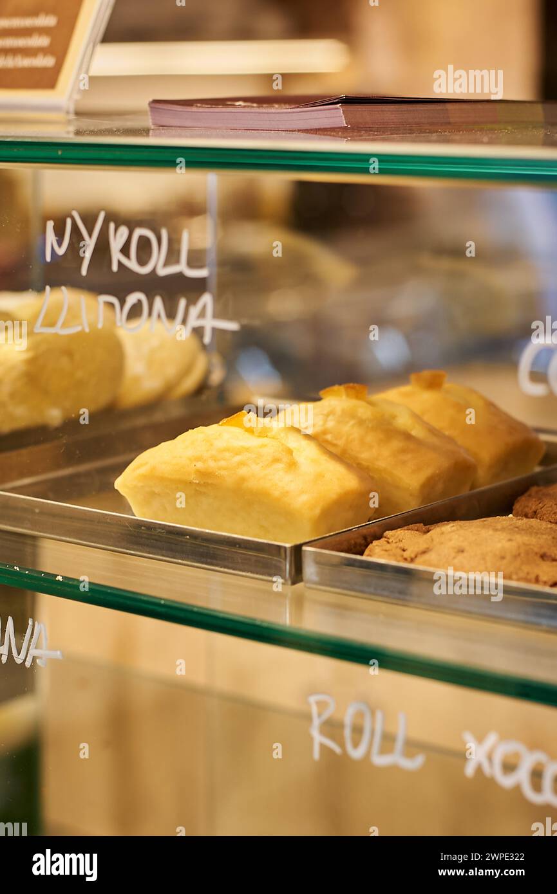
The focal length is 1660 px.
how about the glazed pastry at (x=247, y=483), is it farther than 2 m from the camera No.
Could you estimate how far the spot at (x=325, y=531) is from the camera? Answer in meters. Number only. 0.895
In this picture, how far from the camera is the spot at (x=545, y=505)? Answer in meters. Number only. 0.958
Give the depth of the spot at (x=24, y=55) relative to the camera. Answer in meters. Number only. 1.086
